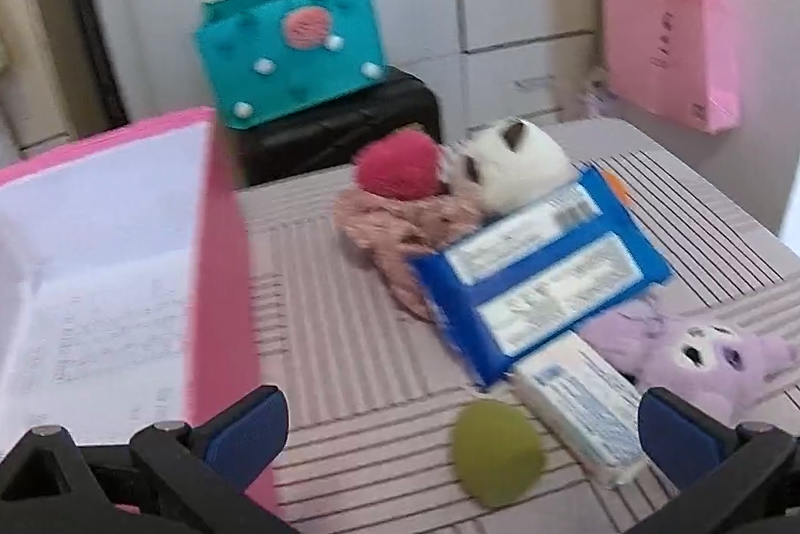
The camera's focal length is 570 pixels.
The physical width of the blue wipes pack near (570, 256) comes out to 0.07 meters.
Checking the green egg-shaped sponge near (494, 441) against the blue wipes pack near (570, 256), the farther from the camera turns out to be the blue wipes pack.
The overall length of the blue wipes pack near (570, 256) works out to 0.13 meters.
